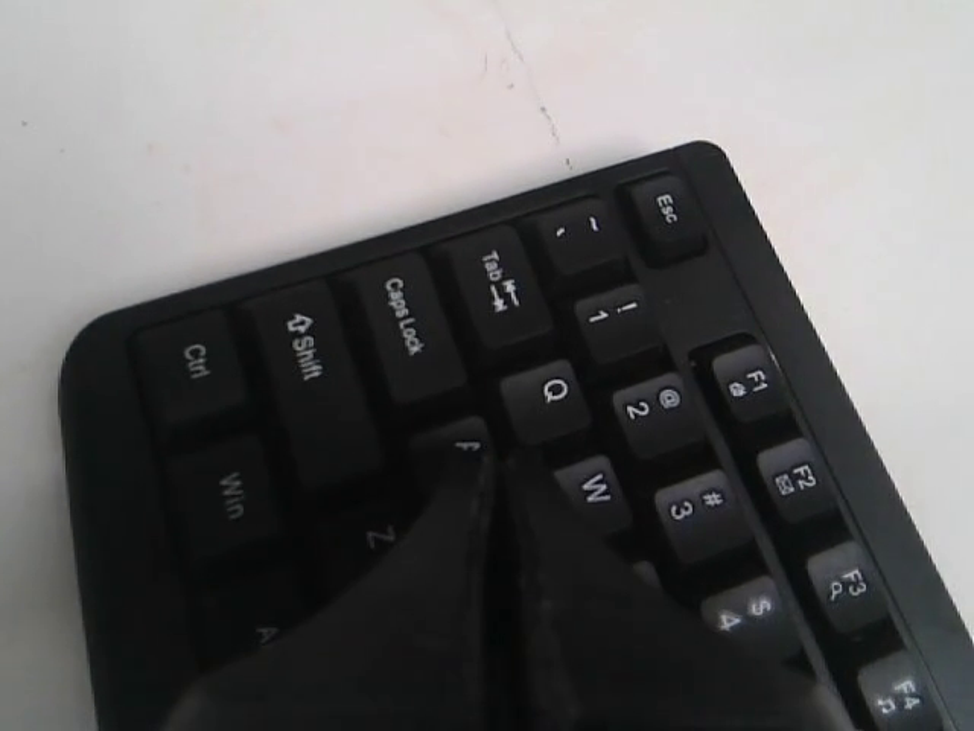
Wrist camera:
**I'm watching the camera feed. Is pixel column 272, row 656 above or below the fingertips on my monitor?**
below

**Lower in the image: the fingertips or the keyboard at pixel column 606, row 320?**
the fingertips

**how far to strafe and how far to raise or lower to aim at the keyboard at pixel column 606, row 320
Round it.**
2 centimeters to the right; 3 centimeters up

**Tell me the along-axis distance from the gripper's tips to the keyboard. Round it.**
3 centimeters

